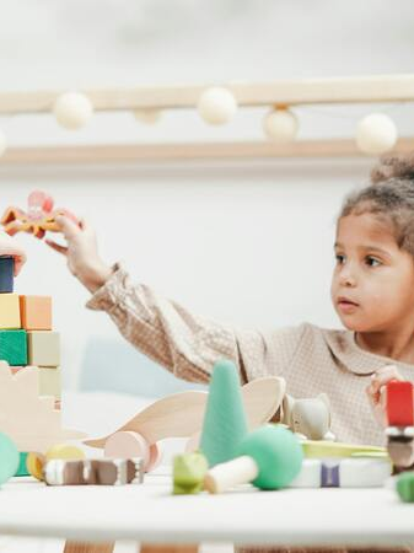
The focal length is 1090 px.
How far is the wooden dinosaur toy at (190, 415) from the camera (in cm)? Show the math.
Edges: (94, 448), (280, 378)
True span ≈ 16.5 cm
Apparent span = √((280 − 94)² + (448 − 378)²) = 199 px
Depth = focal length × true span / apparent span = 1090 × 16.5 / 199 = 90.4 cm
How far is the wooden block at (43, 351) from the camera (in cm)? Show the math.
Edges: (43, 330), (43, 367)
True span ≈ 3.3 cm
Apparent span = 367 − 330 = 37 px
Depth = focal length × true span / apparent span = 1090 × 3.3 / 37 = 97.2 cm
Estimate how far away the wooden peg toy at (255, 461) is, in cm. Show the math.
Edges: (205, 473), (302, 468)
True span ≈ 6.3 cm
Apparent span = √((302 − 205)² + (473 − 468)²) = 97 px
Depth = focal length × true span / apparent span = 1090 × 6.3 / 97 = 70.8 cm
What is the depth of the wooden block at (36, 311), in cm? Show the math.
Edges: (36, 294), (36, 331)
True span ≈ 3.3 cm
Apparent span = 331 − 294 = 37 px
Depth = focal length × true span / apparent span = 1090 × 3.3 / 37 = 97.2 cm
